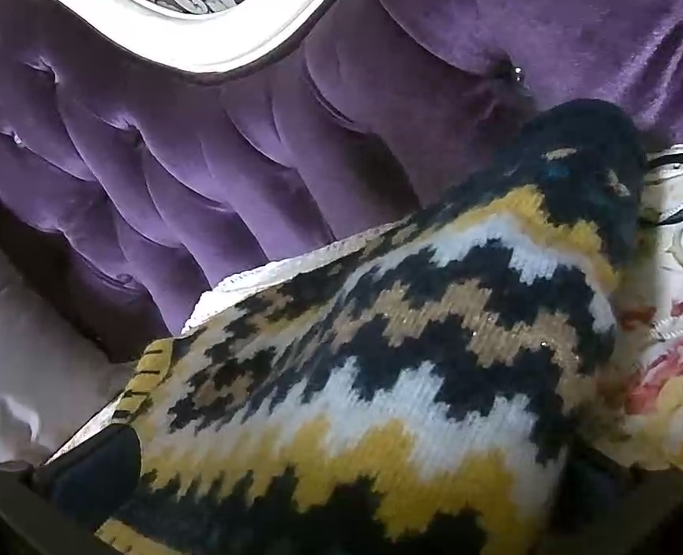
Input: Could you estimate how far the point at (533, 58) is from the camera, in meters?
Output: 0.200 meters
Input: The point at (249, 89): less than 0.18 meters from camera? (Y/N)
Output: N
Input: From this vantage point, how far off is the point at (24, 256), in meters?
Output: 0.577 meters
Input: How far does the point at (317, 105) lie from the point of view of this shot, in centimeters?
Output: 32.8 centimeters
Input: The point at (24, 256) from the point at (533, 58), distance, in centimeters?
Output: 56.4 centimeters
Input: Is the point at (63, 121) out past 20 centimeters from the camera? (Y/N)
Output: Y
